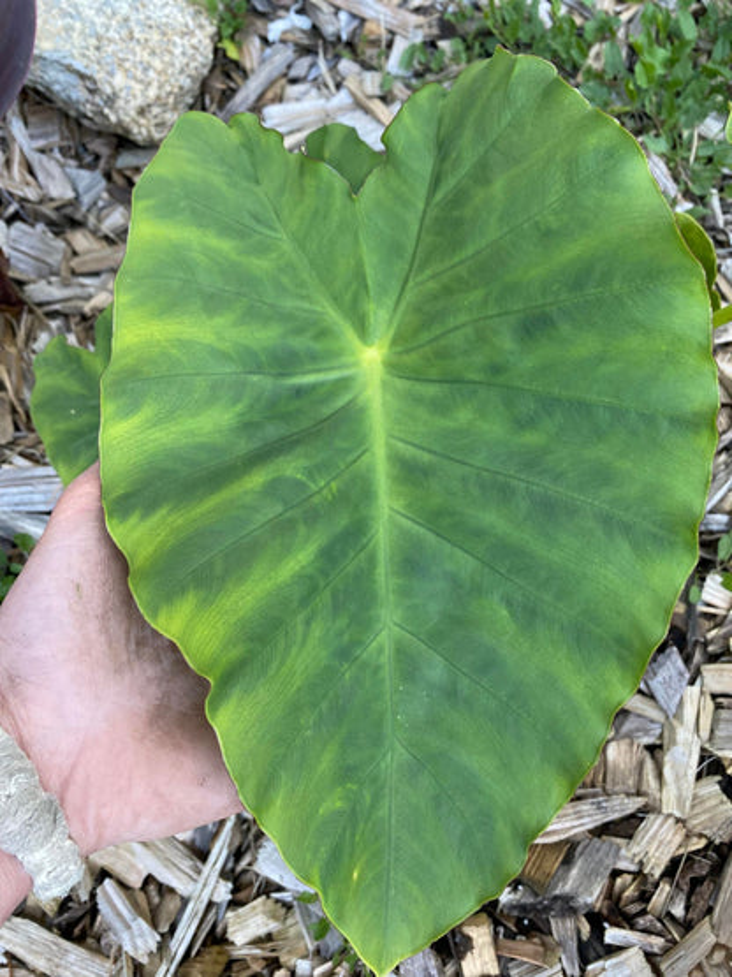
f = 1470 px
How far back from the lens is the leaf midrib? About 47.6 cm.
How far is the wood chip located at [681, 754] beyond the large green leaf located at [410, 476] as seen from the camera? About 13.5 cm.
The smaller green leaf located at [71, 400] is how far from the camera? About 62.7 cm.
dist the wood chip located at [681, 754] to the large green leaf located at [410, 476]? About 21.5 cm.
